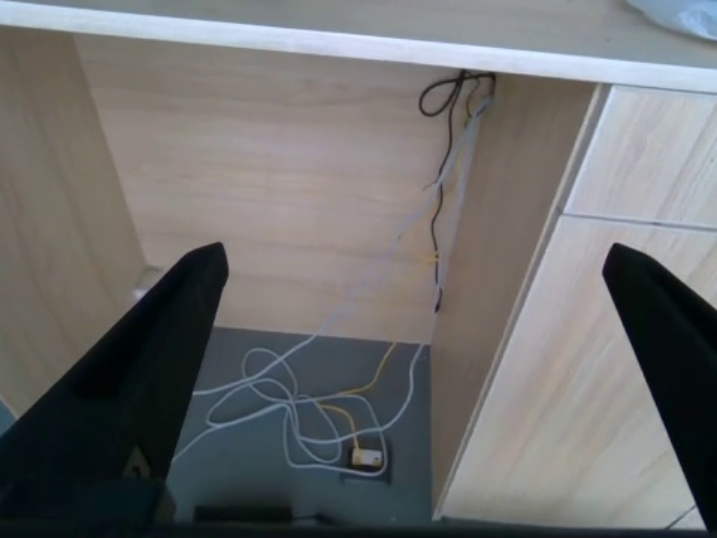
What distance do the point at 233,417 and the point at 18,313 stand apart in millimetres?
514

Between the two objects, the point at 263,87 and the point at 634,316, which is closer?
the point at 634,316

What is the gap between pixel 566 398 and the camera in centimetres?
63.7

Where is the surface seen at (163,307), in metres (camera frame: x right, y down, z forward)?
(-0.040, 0.008, 0.101)

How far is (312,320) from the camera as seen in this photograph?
4.153 feet

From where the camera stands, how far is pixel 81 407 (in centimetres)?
7.7

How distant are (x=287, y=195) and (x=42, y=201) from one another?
0.420 m

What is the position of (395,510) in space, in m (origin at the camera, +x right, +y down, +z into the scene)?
(0.076, 0.501, 0.991)

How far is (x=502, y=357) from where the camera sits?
1.965 ft

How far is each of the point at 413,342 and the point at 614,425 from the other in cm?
63.2

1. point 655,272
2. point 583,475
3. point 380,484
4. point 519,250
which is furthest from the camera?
point 380,484

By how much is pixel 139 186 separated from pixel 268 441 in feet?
2.019

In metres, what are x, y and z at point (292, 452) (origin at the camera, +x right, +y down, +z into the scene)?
(-0.147, 0.406, 1.072)

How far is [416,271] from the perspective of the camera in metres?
1.106

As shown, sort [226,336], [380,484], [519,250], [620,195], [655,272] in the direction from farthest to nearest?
1. [226,336]
2. [380,484]
3. [519,250]
4. [620,195]
5. [655,272]

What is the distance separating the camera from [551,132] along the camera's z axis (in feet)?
1.563

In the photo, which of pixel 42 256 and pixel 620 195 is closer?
pixel 620 195

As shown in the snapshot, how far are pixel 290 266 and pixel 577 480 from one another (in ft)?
2.398

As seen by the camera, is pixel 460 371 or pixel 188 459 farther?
pixel 188 459

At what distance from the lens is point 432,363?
3.848 ft

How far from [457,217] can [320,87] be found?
0.361 m

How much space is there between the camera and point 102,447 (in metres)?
0.073

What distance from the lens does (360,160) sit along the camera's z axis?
0.940 metres
